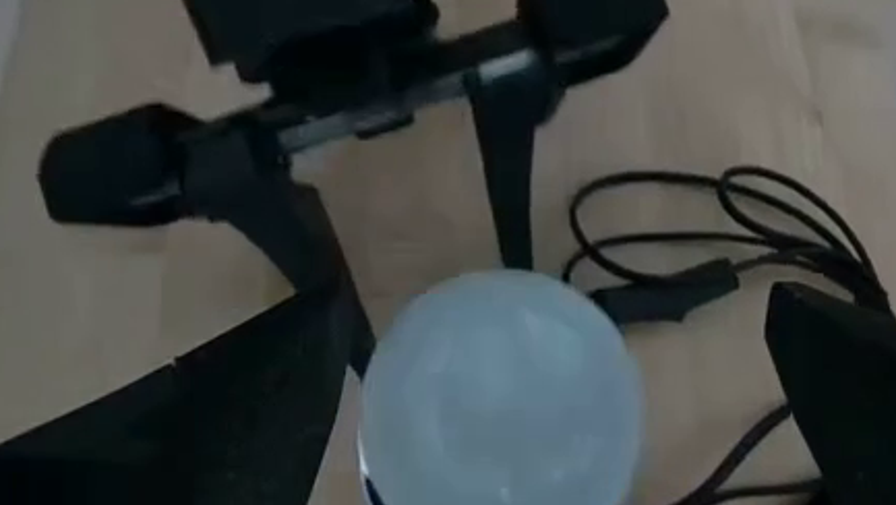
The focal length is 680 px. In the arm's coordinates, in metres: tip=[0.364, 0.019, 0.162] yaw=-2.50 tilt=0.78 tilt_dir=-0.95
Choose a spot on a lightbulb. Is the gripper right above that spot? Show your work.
Lightbulb: pixel (493, 400)
Spot straight below the gripper: (547, 335)
Offset right in the picture: about -0.011 m
Offset up in the picture: about -0.013 m
Picture right, in the arm's axes = (cos(yaw), sin(yaw)) = (cos(-2.50), sin(-2.50)) = (-0.801, -0.598)
Picture up, in the arm's axes = (-sin(yaw), cos(yaw)) = (0.598, -0.801)
Move = offset right * picture right + offset up * picture up = -0.011 * (-0.801, -0.598) + (-0.013) * (0.598, -0.801) = (0.001, 0.017) m
Goal = tip + move = (0.364, 0.019) + (0.001, 0.017) = (0.365, 0.036) m
Distance to move = sqrt(0.001^2 + 0.017^2) = 0.017 m
Lined up (within 0.02 m)? 0.017 < 0.02, so yes
